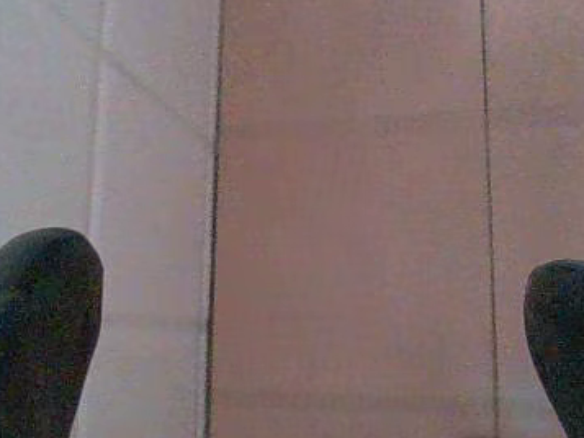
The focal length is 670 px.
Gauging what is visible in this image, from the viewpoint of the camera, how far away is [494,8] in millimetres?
743

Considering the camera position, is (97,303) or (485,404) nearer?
(97,303)

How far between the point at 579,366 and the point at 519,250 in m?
0.627

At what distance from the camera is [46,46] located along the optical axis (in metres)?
0.419

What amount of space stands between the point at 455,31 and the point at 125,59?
393 mm

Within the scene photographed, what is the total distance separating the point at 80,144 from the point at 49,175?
4.6cm

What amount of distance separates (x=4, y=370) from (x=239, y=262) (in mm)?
685

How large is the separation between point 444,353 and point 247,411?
21.8 cm

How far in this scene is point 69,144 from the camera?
17.49 inches

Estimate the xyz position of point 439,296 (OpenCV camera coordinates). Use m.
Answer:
(0.152, 0.081, 0.693)

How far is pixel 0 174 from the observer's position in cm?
36.8

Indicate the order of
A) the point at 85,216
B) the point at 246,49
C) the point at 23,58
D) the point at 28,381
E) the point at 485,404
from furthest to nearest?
the point at 246,49
the point at 485,404
the point at 85,216
the point at 23,58
the point at 28,381

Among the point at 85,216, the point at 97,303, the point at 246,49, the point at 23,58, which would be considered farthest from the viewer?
the point at 246,49

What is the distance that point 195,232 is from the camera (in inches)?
27.30

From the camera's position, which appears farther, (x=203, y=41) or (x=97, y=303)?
(x=203, y=41)

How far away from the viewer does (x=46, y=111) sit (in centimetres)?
41.7

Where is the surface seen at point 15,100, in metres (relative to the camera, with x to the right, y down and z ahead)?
(-0.161, -0.069, 0.384)

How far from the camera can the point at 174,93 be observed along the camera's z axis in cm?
63.5

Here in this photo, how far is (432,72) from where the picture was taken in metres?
0.744

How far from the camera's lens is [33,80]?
40.3cm

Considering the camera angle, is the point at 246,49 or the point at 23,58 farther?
the point at 246,49

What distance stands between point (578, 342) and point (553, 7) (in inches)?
28.61

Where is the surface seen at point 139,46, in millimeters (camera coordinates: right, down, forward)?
(-126, -143, 552)
